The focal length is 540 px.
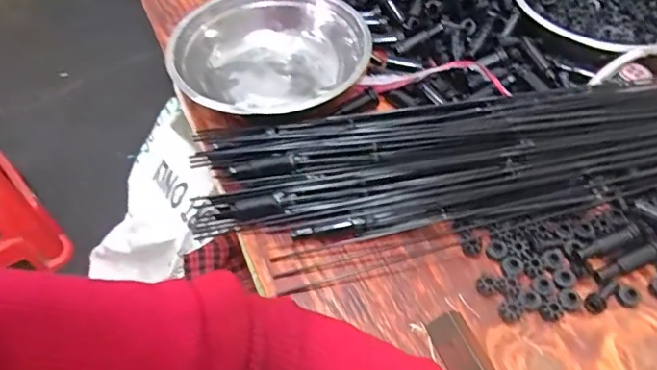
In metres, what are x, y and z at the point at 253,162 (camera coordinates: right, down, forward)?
(-0.073, -0.022, 0.525)

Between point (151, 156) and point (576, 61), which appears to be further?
point (151, 156)

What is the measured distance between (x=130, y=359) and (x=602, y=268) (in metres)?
0.40

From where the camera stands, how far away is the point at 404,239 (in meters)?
0.50

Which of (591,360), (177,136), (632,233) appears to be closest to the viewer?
(591,360)

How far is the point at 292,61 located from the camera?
0.69 m

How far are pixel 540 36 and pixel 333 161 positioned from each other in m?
0.34

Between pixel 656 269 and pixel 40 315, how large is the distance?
0.48 m

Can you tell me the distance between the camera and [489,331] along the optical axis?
0.45 meters

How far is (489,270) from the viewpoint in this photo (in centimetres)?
48.6

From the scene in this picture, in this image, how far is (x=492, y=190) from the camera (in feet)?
1.68

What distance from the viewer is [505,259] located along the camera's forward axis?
0.49m

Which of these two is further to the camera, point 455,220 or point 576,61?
point 576,61

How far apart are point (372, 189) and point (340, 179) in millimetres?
33

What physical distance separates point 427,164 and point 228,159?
7.78 inches

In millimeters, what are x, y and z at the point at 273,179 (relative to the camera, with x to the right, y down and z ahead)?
(-53, -6, 524)

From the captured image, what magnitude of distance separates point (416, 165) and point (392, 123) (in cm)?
5.2

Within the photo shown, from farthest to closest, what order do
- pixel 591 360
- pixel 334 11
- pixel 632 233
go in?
pixel 334 11
pixel 632 233
pixel 591 360

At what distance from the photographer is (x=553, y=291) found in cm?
46.5

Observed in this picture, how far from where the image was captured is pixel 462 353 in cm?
43.5

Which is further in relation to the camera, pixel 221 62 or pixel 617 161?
pixel 221 62

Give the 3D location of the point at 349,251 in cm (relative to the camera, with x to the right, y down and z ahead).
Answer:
(2.0, 6.1, 49.9)

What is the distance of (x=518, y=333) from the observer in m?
0.45
